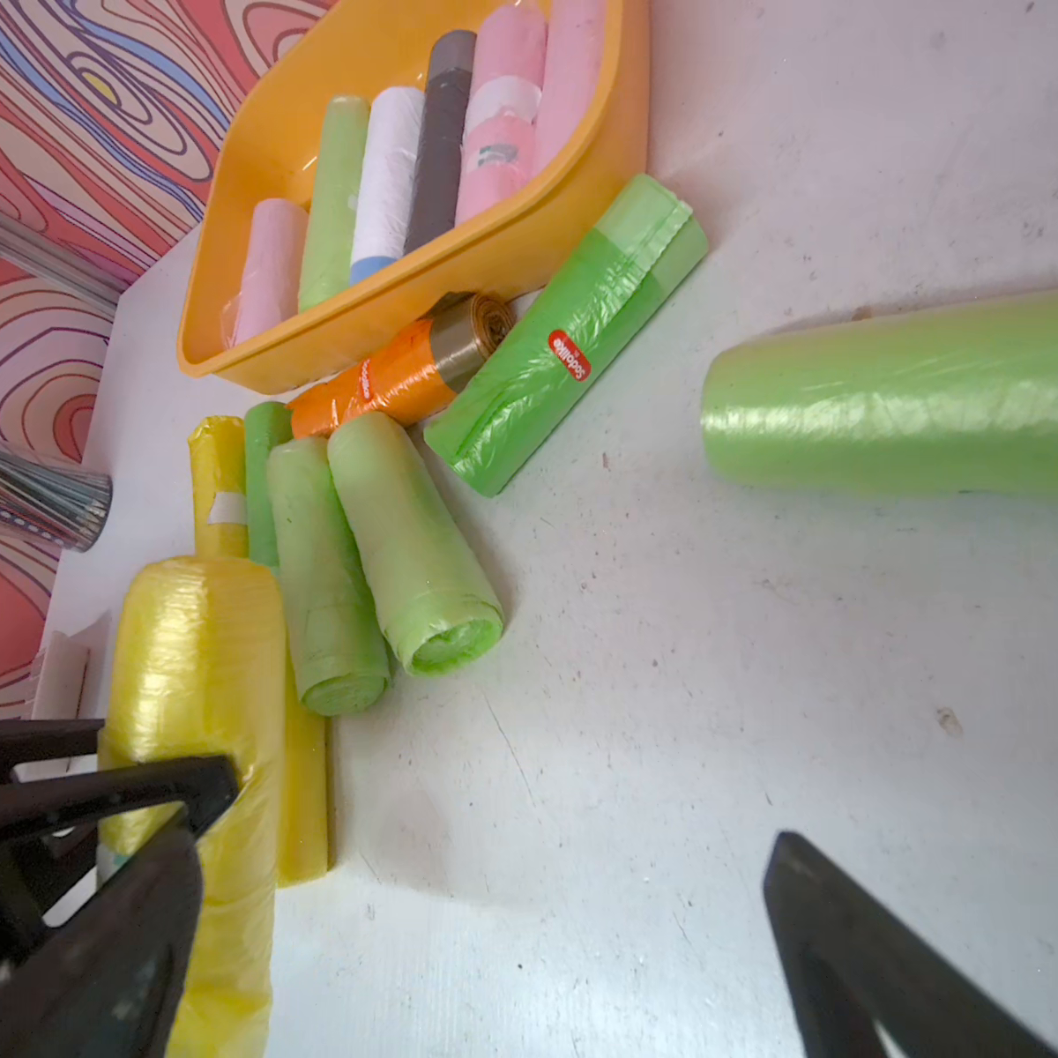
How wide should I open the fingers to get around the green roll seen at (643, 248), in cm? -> approximately 4.2 centimeters
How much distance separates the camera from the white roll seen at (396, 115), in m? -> approximately 0.385 meters
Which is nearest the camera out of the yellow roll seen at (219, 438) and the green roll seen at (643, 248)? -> the green roll
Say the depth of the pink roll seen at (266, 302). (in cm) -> approximately 44.0 centimeters
